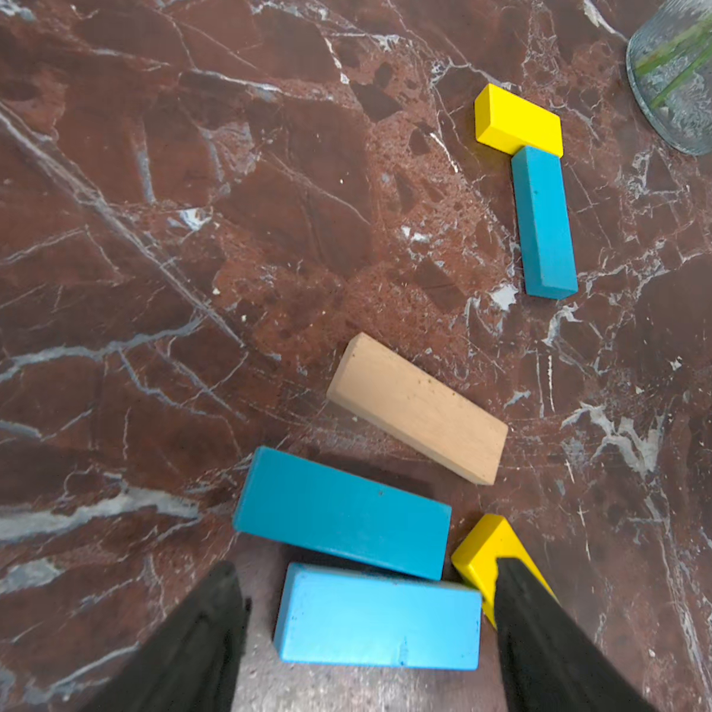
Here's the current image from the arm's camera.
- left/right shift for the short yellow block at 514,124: Right by 94 mm.
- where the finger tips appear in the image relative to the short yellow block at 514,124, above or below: Below.
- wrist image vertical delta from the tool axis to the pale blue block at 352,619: Down by 67 mm.
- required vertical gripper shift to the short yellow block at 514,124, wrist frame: Up by 96 mm.
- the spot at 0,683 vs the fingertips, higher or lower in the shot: Lower.
